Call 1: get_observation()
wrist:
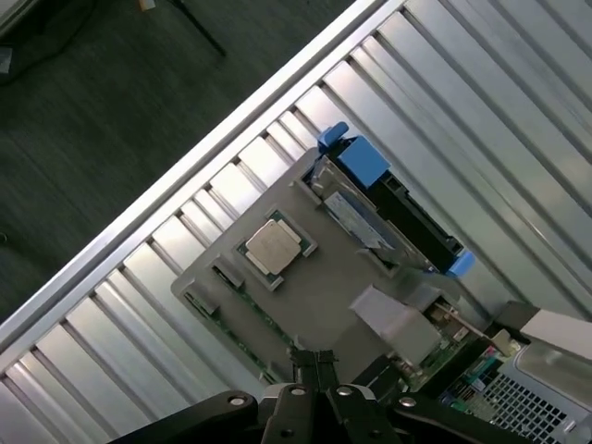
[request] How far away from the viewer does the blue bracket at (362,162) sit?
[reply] 21.6 cm
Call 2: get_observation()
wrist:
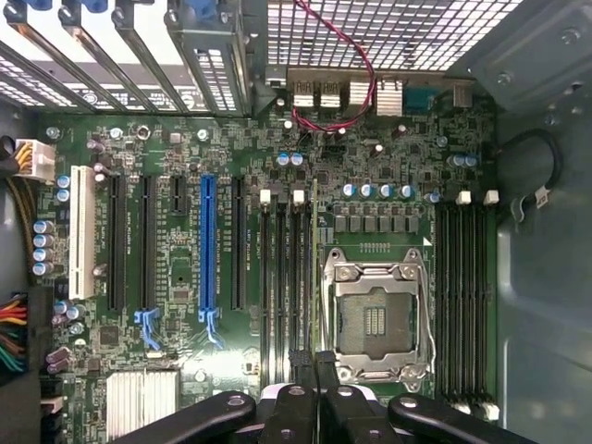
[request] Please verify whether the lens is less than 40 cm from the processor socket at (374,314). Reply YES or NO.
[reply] YES
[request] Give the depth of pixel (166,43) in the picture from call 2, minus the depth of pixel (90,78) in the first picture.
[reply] -106.6 cm
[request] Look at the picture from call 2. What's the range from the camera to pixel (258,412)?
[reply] 9.4 cm
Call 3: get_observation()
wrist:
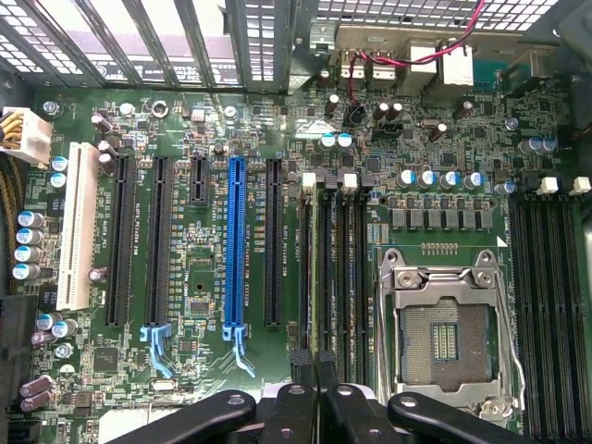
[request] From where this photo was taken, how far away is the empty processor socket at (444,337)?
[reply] 20.2 cm
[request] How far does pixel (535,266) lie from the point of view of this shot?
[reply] 21.1 cm
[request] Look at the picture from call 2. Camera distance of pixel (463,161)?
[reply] 25.8 cm
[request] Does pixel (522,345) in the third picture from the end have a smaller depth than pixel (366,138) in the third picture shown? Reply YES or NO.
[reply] NO
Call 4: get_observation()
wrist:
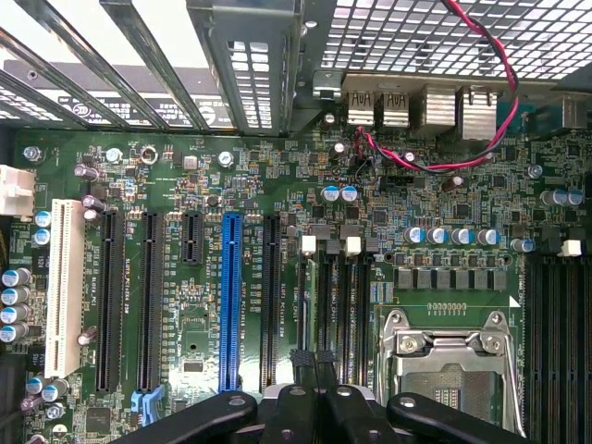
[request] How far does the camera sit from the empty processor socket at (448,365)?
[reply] 19.4 cm
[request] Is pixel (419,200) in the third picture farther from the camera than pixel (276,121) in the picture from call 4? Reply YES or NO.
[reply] YES
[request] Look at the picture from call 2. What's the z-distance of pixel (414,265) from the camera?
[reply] 25.7 cm
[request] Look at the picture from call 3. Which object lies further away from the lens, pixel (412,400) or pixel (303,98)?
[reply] pixel (303,98)
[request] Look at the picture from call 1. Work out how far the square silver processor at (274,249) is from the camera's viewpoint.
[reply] 35.0 cm
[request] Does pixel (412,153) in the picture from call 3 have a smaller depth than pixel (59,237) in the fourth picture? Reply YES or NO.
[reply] NO
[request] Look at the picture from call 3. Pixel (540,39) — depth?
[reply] 19.5 cm
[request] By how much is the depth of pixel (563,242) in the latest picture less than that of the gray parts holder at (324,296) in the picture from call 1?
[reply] 17.5 cm
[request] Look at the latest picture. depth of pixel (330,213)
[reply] 19.7 cm
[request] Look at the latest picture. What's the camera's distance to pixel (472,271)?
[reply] 19.5 cm
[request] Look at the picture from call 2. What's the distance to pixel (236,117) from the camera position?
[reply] 25.5 cm
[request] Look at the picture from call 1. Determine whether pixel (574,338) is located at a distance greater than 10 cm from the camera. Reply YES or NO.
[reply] YES
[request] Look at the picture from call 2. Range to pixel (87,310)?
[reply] 24.6 cm
